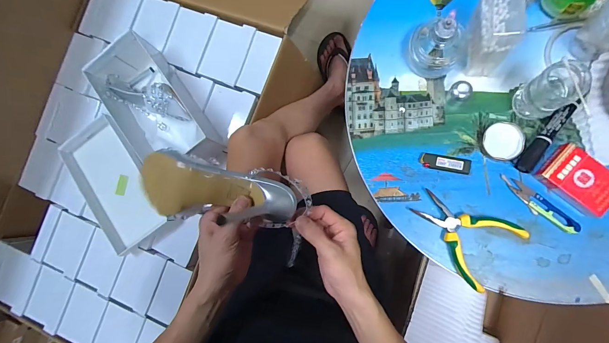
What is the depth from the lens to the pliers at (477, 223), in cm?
41.9
